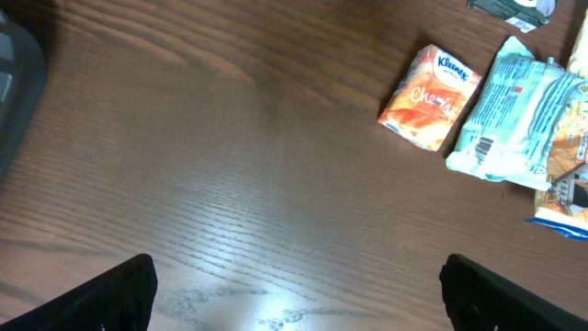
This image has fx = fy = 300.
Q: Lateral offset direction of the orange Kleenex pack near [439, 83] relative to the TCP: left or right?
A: Right, as far as I can tell.
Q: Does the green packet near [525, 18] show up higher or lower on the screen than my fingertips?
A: The green packet near [525, 18] is higher in the image.
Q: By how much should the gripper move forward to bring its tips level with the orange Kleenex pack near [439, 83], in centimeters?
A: Close to 17.4 cm.
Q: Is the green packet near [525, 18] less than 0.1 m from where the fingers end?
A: no
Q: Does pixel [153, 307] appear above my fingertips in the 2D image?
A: No.
